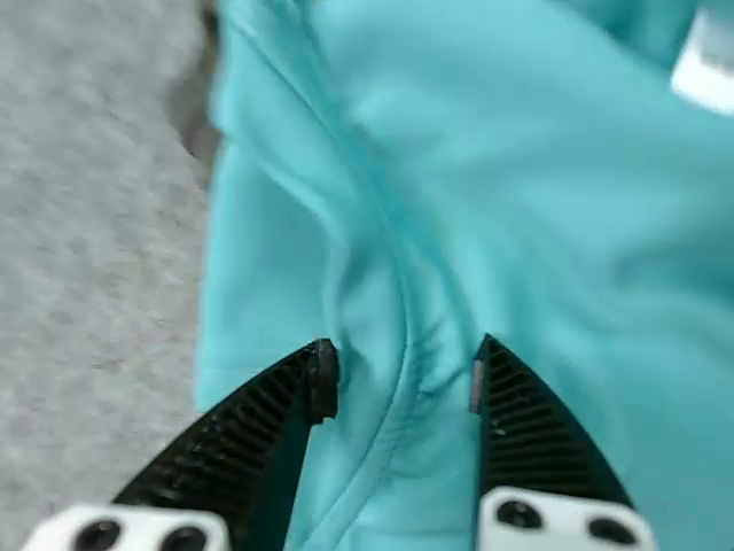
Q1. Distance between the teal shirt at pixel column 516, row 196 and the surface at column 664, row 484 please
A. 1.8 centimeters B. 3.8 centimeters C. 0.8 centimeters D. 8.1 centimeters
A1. D.

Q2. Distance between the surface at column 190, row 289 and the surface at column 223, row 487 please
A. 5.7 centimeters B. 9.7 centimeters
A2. B.

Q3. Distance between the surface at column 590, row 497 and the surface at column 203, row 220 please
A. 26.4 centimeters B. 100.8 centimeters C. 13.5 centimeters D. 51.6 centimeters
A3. C.

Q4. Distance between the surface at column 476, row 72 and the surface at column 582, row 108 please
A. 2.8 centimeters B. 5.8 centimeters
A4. A.

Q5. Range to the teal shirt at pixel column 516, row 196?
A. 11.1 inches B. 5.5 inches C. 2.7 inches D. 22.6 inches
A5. B.

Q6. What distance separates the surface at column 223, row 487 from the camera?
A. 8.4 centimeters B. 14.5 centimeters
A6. A.

